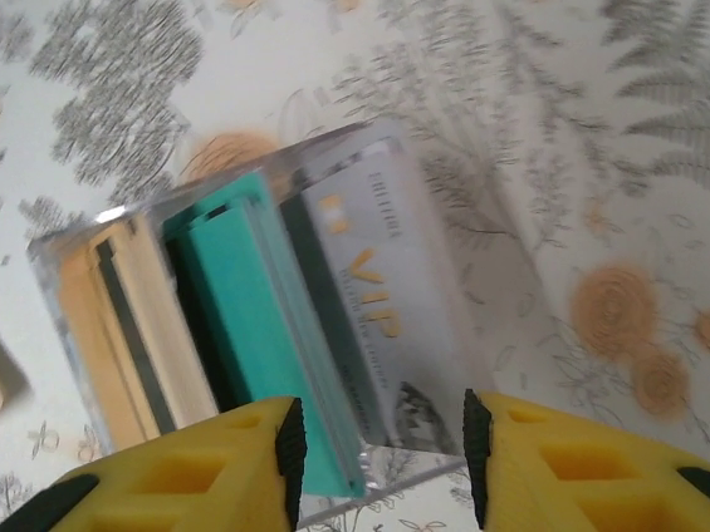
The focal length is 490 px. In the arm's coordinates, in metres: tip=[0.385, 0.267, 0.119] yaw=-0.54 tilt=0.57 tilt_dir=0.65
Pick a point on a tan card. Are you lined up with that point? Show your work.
Tan card: pixel (162, 325)
Going straight down, the gripper lands at: (347, 373)
Error right in the picture ~ -0.049 m
Error up in the picture ~ 0.014 m
Picture right, in the arm's axes = (cos(yaw), sin(yaw)) = (cos(-0.54), sin(-0.54)) = (0.858, -0.514)
Picture up, in the arm's axes = (-sin(yaw), cos(yaw)) = (0.514, 0.858)
Move = error right * picture right + error up * picture up = -0.049 * (0.858, -0.514) + 0.014 * (0.514, 0.858) = (-0.035, 0.037) m
New position = tip + move = (0.385, 0.267) + (-0.035, 0.037) = (0.350, 0.304) m
Distance to move = sqrt((-0.035)**2 + 0.037**2) = 0.051 m
Lined up (within 0.02 m)? 0.051 >= 0.02, so no
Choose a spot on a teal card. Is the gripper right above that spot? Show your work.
Teal card: pixel (251, 320)
Going straight down, the gripper lands at: (347, 373)
Error right in the picture ~ -0.026 m
Error up in the picture ~ 0.015 m
Picture right, in the arm's axes = (cos(yaw), sin(yaw)) = (cos(-0.54), sin(-0.54)) = (0.858, -0.514)
Picture up, in the arm's axes = (-sin(yaw), cos(yaw)) = (0.514, 0.858)
Move = error right * picture right + error up * picture up = -0.026 * (0.858, -0.514) + 0.015 * (0.514, 0.858) = (-0.015, 0.026) m
New position = tip + move = (0.385, 0.267) + (-0.015, 0.026) = (0.370, 0.293) m
Distance to move = sqrt((-0.015)**2 + 0.026**2) = 0.030 m
Lined up (within 0.02 m)? 0.030 >= 0.02, so no
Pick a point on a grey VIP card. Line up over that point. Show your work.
Grey VIP card: pixel (376, 282)
Going straight down, the gripper lands at: (347, 373)
Error right in the picture ~ 0.008 m
Error up in the picture ~ 0.025 m
Picture right, in the arm's axes = (cos(yaw), sin(yaw)) = (cos(-0.54), sin(-0.54)) = (0.858, -0.514)
Picture up, in the arm's axes = (-sin(yaw), cos(yaw)) = (0.514, 0.858)
Move = error right * picture right + error up * picture up = 0.008 * (0.858, -0.514) + 0.025 * (0.514, 0.858) = (0.020, 0.017) m
New position = tip + move = (0.385, 0.267) + (0.020, 0.017) = (0.405, 0.284) m
Distance to move = sqrt(0.020**2 + 0.017**2) = 0.026 m
Lined up to begin with (within 0.02 m)? 0.026 >= 0.02, so no
